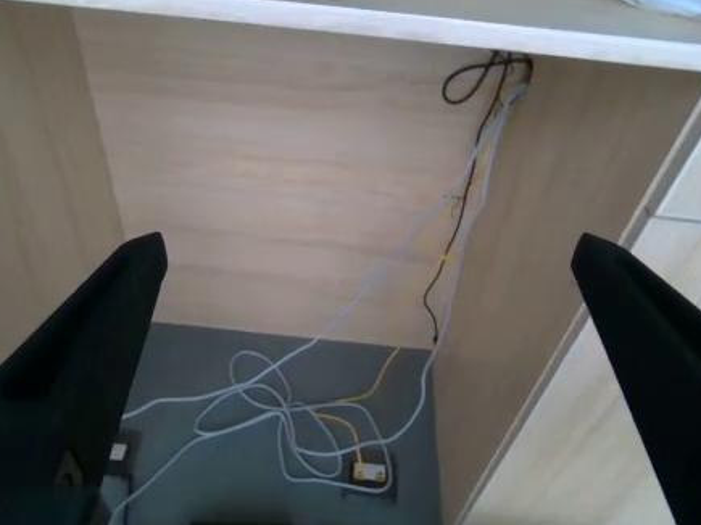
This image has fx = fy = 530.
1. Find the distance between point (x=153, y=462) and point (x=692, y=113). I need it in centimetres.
~109.6 cm
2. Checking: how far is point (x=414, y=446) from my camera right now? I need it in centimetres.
~113.8 cm
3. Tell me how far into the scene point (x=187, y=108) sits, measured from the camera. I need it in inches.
~36.5 in
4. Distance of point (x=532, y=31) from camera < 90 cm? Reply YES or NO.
YES
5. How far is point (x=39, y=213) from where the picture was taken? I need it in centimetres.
~82.9 cm
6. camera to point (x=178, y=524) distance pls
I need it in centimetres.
~102.6 cm
